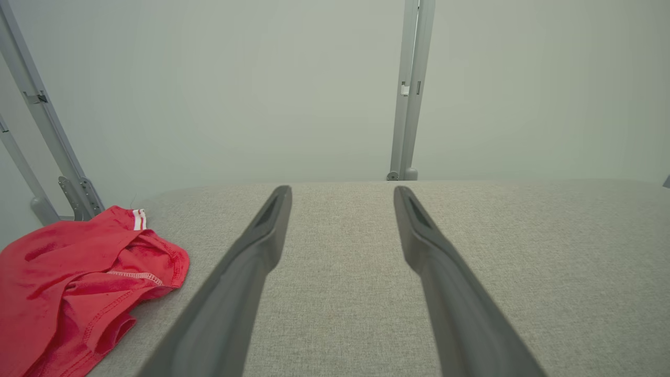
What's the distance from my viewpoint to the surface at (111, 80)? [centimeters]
Approximately 64.9 cm.
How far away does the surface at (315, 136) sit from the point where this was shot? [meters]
Approximately 0.738 m.
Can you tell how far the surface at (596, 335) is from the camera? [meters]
Approximately 0.217 m.
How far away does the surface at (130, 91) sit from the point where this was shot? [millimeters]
Approximately 666 mm.
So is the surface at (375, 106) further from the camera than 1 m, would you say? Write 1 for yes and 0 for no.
0
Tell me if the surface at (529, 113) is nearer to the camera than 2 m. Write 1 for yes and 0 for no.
1
